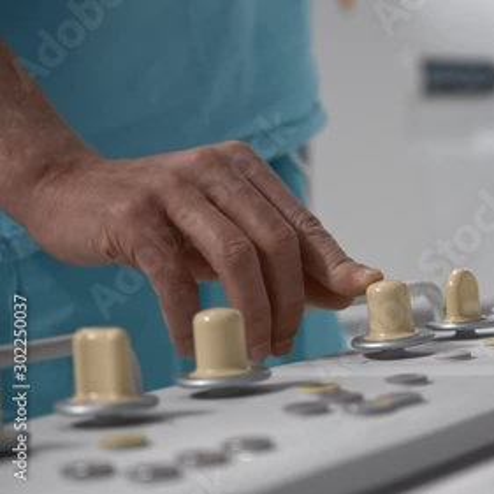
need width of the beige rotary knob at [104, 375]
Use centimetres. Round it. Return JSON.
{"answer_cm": 4}

